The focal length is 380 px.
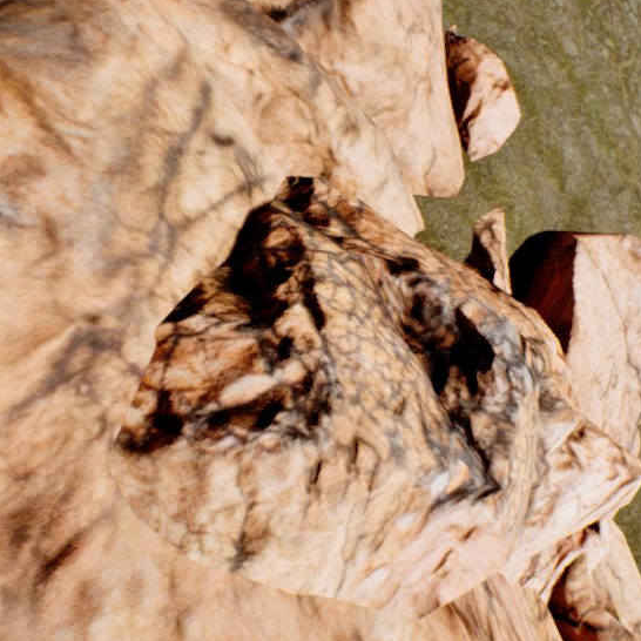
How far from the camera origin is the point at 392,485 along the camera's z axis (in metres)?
3.47

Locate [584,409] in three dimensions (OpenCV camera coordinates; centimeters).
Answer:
(654, 221, 954)

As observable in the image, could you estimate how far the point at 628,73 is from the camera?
1462 centimetres

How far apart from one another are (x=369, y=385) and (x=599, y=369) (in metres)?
9.53

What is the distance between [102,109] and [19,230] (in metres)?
1.59

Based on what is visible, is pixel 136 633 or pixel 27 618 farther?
pixel 136 633

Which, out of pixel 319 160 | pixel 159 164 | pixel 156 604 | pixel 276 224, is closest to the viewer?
pixel 156 604

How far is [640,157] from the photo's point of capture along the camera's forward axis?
13790 millimetres

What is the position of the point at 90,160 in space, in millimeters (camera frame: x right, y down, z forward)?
(-2319, -1614, 3734)

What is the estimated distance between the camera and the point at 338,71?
26.7 feet

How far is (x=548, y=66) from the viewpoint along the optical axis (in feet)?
41.9

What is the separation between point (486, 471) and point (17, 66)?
6230 mm

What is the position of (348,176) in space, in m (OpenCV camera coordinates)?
(0.48, -2.56, 6.76)

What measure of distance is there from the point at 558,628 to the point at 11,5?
48.4ft

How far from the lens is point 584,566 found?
8.68 metres

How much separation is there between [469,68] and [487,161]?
2.89m

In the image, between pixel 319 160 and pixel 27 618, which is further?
pixel 319 160

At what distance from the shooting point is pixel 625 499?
259 inches

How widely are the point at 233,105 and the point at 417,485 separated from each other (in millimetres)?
5892

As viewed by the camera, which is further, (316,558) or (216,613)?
(316,558)

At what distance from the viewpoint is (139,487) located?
3.11m

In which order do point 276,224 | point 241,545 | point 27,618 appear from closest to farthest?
point 27,618, point 241,545, point 276,224

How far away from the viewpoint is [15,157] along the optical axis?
11.2 feet
